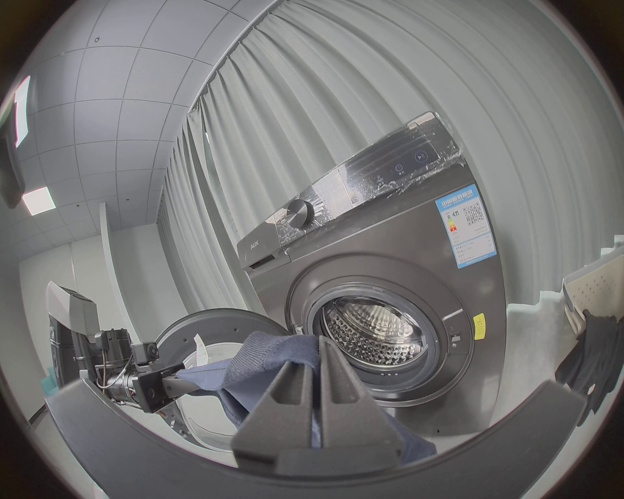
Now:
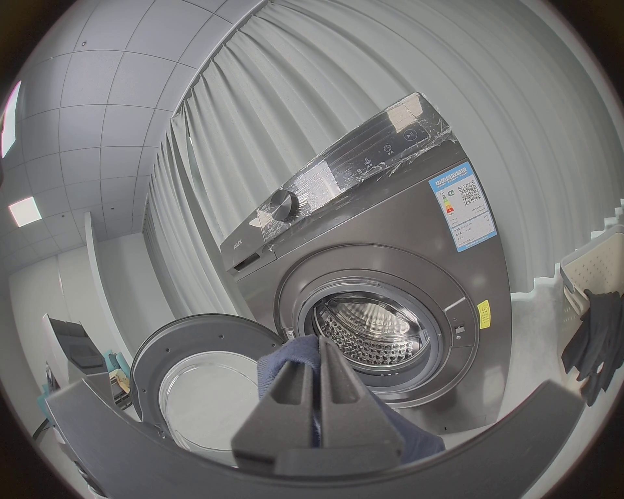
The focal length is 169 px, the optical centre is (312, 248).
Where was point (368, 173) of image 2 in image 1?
[379, 191]
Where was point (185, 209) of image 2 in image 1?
[200, 203]
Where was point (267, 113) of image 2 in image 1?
[284, 113]
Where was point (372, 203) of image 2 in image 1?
[382, 218]
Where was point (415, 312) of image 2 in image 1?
[416, 319]
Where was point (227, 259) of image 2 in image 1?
[243, 258]
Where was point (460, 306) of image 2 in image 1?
[457, 316]
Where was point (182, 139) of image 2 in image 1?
[199, 136]
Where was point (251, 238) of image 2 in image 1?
[267, 241]
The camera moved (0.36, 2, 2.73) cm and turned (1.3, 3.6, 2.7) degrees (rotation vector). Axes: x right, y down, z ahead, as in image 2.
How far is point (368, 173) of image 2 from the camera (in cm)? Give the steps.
Match in image 1: (379, 191)
Lens distortion: small
Corrected for the turn = (379, 191) rotated by (-1.3, -3.6, -2.7) degrees = (364, 194)
Parallax in y = 194 - 173 = 21 px
Pixels from centre = 194 - 248 = -54 px
Depth = (focal length × move down - pixels from centre × move ahead) / parallax = (169 × 2 - (-54) × 2.73) / 21 = (338 - (-147.42)) / 21 = 485.42 / 21 = 23.1 cm
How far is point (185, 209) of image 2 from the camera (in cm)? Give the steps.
Match in image 1: (200, 203)
Lens distortion: too large to triangulate
Estimated depth ≈ 139.1 cm
